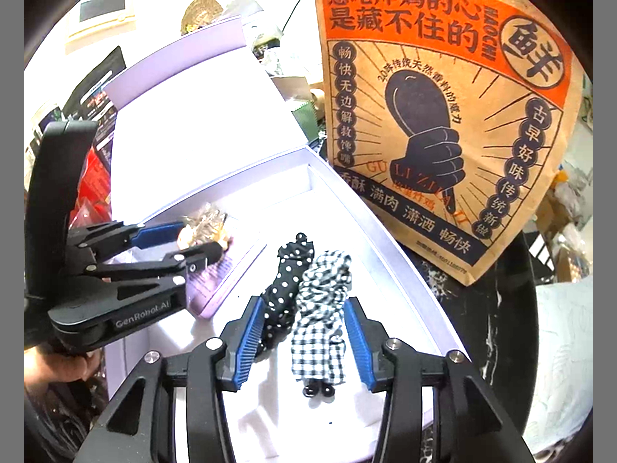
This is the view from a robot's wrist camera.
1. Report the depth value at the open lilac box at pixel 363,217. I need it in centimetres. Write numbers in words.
Fourteen centimetres
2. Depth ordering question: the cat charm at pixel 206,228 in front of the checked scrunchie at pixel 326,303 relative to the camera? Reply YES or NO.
NO
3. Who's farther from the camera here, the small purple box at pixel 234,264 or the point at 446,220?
The small purple box at pixel 234,264
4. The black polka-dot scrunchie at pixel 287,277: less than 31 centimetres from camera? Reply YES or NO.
YES
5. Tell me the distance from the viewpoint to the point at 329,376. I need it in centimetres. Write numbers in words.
Eleven centimetres
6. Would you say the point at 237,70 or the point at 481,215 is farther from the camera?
The point at 237,70
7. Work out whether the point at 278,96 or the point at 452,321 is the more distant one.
The point at 278,96
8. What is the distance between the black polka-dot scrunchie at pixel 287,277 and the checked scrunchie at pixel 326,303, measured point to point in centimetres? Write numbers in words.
Three centimetres
